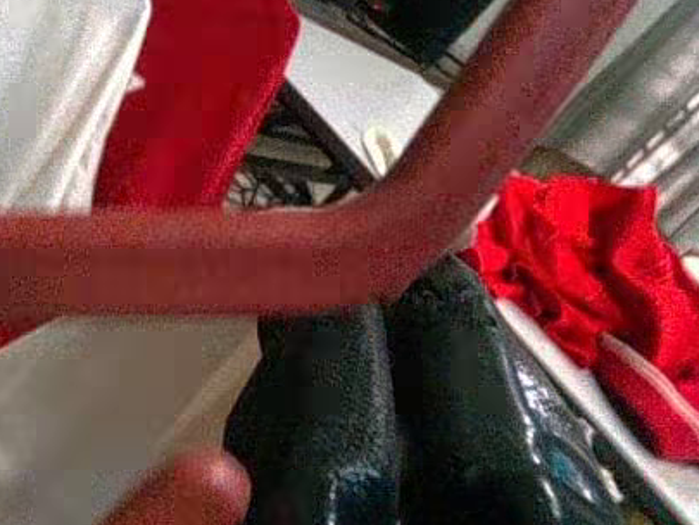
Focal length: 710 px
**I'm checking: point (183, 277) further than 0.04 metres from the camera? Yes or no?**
yes

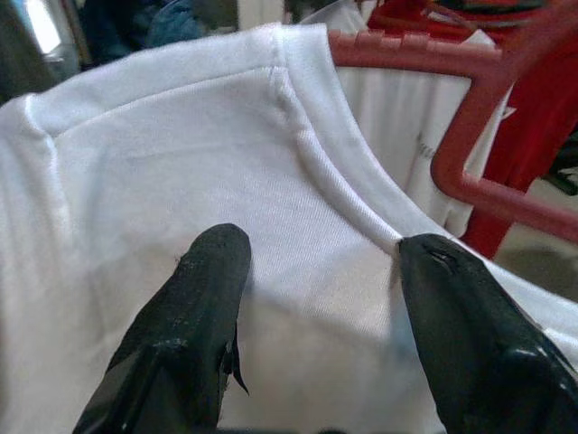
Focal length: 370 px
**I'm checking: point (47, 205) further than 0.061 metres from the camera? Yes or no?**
yes

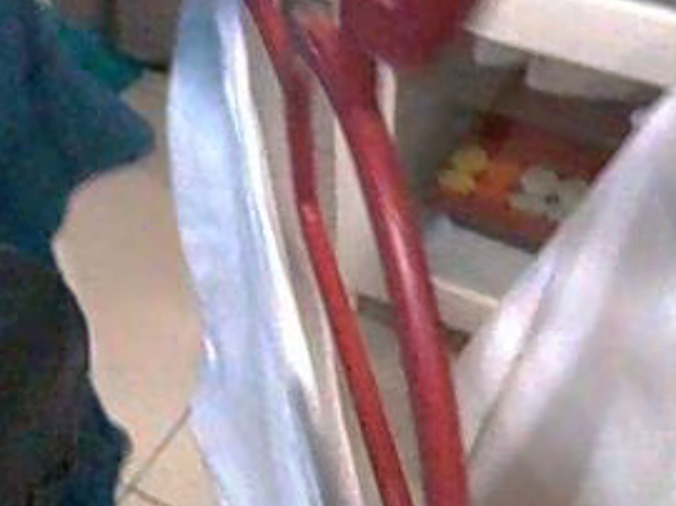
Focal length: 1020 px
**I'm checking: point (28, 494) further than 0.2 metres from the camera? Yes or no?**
no

